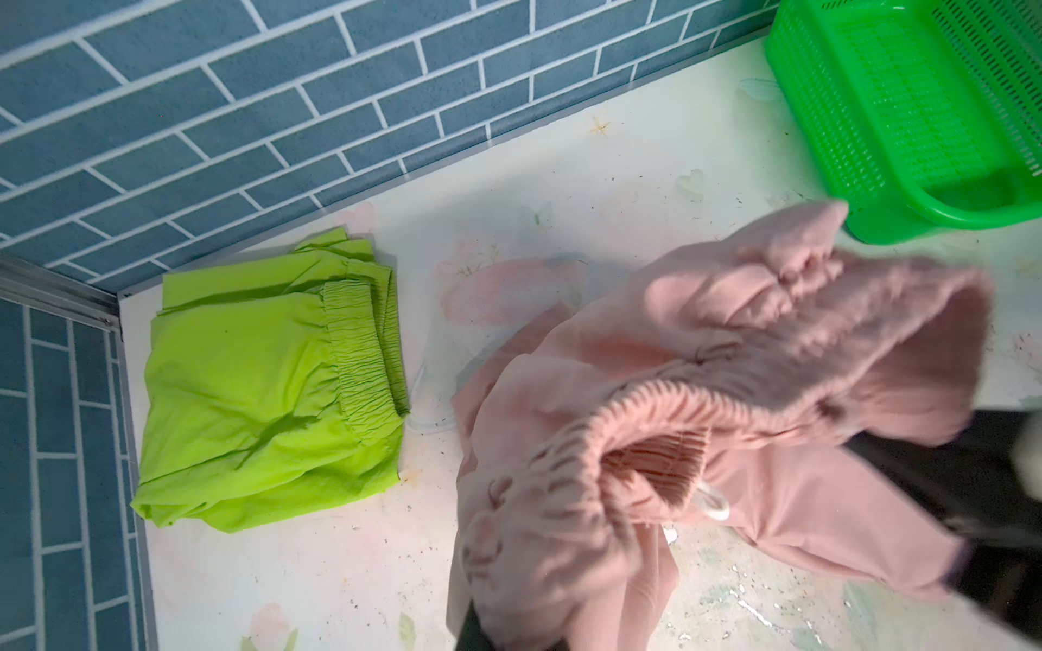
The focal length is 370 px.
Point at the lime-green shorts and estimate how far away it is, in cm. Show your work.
Position in the image: (277, 374)
Opposite edges: (249, 262), (277, 520)
Apparent size = sqrt((277 - 249)**2 + (520 - 262)**2) = 260 px
True size ~ 27.7 cm
Depth = focal length * true size / apparent size = 370 * 27.7 / 260 = 39.4 cm
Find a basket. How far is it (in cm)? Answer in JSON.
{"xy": [909, 82], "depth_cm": 45.9}
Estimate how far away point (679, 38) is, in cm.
48.4
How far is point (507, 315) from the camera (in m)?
0.43
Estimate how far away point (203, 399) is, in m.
0.38
